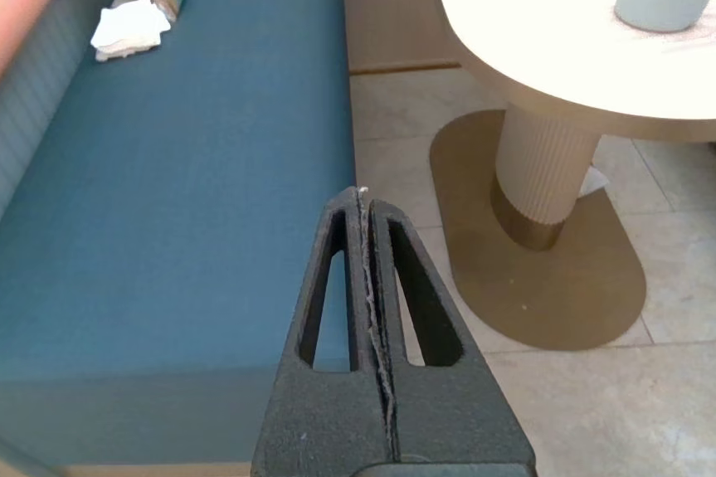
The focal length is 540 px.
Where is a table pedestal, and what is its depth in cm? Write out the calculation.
Position in the image: (543, 260)
Endpoints: (449, 251), (613, 210)
Apparent span = √((613 - 449)² + (251 - 210)²) = 169 px
Physical span ≈ 40.8 cm
Depth = focal length · physical span / apparent span = 540 · 40.8 / 169 = 130.4 cm
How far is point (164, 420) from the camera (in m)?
0.701
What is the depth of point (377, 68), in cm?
173.7
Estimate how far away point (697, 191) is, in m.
1.300
